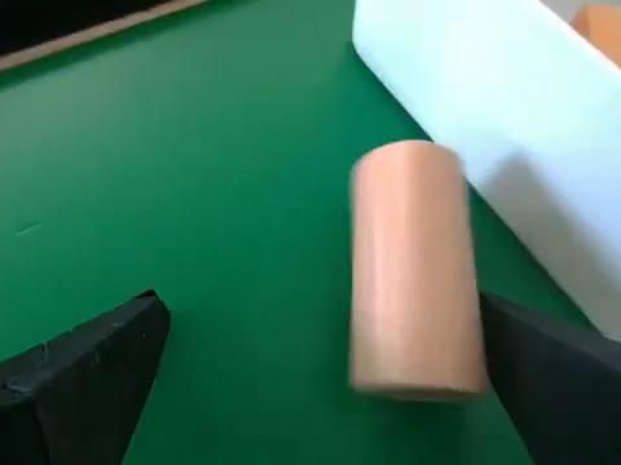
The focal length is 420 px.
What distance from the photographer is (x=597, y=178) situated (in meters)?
0.10

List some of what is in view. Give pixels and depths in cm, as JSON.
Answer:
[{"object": "pale tan block", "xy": [415, 264], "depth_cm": 9.3}]

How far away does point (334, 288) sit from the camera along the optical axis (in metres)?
0.12

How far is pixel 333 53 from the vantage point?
155 mm

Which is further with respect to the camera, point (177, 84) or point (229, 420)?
point (177, 84)

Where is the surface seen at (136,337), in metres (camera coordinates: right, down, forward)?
(-0.037, 0.022, 0.086)

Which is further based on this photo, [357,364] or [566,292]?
[566,292]

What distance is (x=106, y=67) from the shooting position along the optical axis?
0.14 meters

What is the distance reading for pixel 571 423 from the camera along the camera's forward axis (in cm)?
7.8

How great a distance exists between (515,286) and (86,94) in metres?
0.15

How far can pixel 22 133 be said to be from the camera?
0.12 meters

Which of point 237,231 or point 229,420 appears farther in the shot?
point 237,231

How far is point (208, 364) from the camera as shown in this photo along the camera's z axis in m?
0.10

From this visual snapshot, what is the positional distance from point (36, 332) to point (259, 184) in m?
0.07

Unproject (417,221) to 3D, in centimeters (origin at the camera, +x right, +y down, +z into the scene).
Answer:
(2.4, -0.2, 9.6)

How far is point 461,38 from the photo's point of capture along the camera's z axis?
0.11 m

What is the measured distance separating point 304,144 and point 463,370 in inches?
3.22
